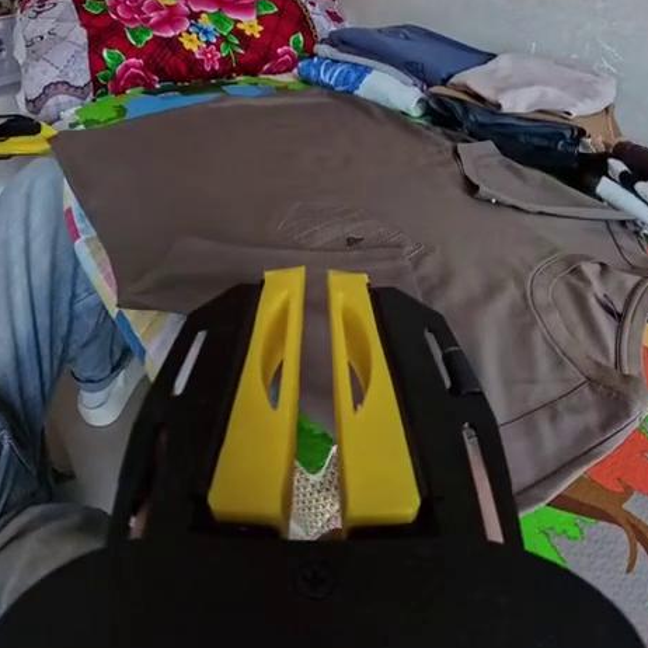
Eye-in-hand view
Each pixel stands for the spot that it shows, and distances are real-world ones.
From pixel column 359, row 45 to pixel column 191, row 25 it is 20 in.
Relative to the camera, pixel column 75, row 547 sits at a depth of 14 in.
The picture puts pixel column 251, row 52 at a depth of 40 in.
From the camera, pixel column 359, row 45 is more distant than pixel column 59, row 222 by 13 in.
